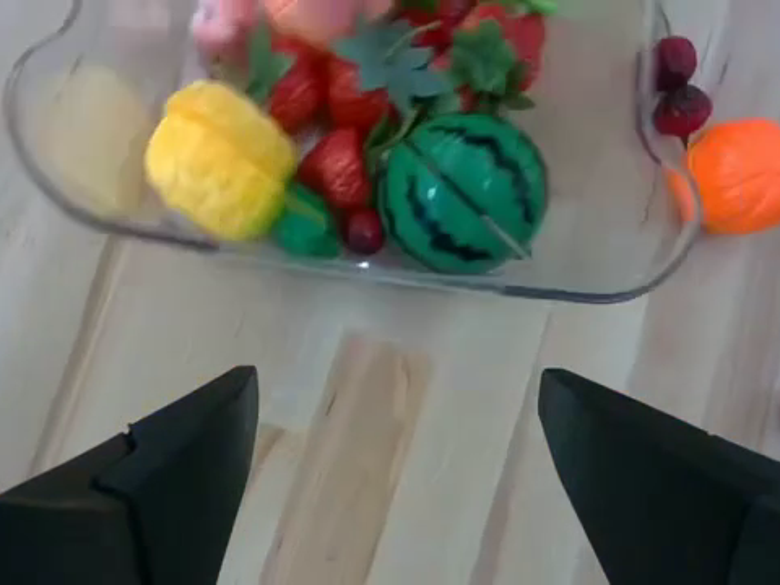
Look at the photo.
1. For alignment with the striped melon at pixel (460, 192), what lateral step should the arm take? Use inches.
1.0 in to the right
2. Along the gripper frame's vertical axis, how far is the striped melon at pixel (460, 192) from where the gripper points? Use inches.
1.1 in up
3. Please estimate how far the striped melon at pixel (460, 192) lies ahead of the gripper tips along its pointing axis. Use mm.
around 83 mm
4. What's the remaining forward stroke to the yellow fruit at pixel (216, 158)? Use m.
around 0.086 m
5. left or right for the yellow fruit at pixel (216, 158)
left
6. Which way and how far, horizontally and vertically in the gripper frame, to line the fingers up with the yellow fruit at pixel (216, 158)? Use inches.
2.2 in to the left, 1.5 in up
